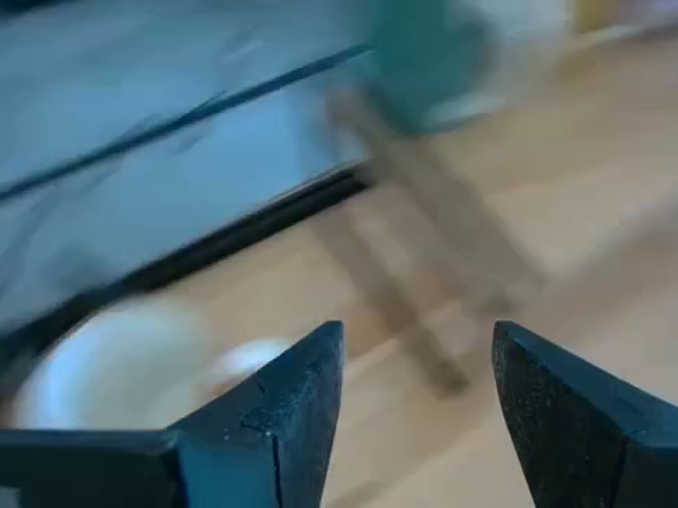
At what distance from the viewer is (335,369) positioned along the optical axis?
8.9 cm

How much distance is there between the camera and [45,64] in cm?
186.6

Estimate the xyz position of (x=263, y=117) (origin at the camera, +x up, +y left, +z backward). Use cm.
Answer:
(48.6, 26.6, -165.8)

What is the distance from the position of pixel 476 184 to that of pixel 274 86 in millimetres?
1623

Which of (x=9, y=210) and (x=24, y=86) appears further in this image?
(x=24, y=86)

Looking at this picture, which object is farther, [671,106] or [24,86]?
[24,86]

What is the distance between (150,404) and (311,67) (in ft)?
5.501

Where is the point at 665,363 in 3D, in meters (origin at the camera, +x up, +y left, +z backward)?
(-0.092, -0.274, -0.359)

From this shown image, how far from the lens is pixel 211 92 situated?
5.715 feet

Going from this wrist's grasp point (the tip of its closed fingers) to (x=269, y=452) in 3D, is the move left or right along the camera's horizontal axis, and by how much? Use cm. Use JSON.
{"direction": "left", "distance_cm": 2.7}

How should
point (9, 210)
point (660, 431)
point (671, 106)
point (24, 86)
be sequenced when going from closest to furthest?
point (660, 431) → point (671, 106) → point (9, 210) → point (24, 86)

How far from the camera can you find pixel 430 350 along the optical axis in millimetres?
379

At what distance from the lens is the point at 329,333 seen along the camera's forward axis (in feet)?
0.315

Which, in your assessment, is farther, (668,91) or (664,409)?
(668,91)

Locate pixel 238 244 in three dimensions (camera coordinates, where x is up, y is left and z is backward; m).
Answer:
(0.009, 0.095, -0.444)

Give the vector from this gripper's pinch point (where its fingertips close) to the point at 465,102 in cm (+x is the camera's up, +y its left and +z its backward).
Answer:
(11.7, -6.2, -17.7)

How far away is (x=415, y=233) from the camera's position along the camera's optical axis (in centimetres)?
44.3

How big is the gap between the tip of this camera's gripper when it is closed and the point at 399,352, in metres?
0.280

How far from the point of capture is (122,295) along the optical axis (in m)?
0.402

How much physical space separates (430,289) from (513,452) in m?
0.148

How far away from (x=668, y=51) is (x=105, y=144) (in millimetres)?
1665

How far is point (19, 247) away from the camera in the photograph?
1410 millimetres

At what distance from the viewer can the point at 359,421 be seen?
0.352m

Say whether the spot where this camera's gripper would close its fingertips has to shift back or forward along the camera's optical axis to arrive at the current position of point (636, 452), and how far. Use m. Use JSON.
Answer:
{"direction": "back", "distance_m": 0.055}

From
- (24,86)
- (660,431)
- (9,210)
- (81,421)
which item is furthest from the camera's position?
(24,86)

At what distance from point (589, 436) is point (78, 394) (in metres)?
0.391

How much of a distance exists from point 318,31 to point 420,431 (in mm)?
1915
